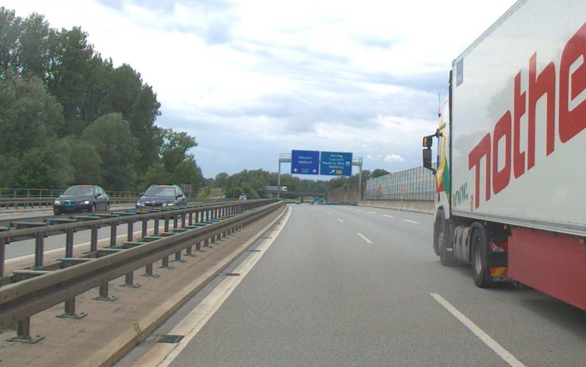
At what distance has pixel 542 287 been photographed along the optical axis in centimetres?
914

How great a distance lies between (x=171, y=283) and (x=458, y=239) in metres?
5.64

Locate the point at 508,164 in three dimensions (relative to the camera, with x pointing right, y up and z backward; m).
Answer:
(3.04, 0.25, -10.50)

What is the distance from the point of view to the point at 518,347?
7703mm

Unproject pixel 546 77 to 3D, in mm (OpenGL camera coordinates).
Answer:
(2988, 1191, -8745)

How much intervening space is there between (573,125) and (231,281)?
7461 mm

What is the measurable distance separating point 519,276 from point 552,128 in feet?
9.08

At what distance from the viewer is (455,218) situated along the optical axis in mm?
14712

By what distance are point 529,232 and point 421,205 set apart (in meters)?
57.6

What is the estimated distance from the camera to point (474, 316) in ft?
31.6

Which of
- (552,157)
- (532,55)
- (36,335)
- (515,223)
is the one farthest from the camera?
(515,223)

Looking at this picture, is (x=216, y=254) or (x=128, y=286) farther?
(x=216, y=254)

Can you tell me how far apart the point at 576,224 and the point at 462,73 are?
6.93m

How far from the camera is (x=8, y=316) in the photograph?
5.74 m

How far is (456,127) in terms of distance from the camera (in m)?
15.1

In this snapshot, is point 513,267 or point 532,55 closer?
point 532,55

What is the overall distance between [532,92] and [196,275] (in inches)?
270

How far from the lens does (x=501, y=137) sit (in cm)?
1078

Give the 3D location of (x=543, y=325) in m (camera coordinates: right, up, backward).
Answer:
(3.01, -1.63, -8.91)

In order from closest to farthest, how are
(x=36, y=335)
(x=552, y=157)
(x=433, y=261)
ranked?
(x=36, y=335)
(x=552, y=157)
(x=433, y=261)

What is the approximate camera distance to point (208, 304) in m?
10.7

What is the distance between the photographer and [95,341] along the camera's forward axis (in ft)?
24.4

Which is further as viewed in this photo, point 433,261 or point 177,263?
point 433,261
